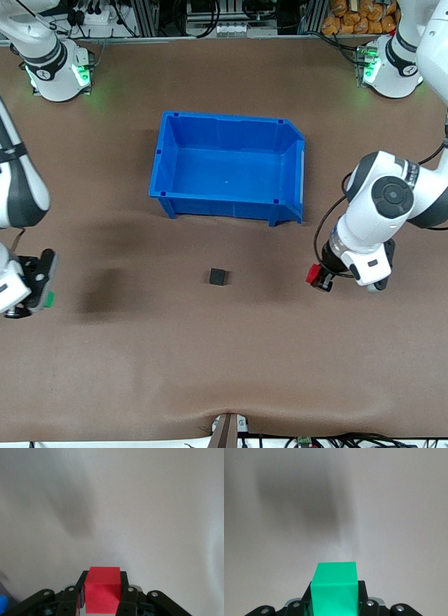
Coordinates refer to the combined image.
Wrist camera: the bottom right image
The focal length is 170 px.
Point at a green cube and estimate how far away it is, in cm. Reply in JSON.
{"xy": [335, 591], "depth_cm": 12.5}
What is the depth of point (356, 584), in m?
0.125
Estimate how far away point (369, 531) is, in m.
0.281
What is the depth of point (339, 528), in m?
0.275
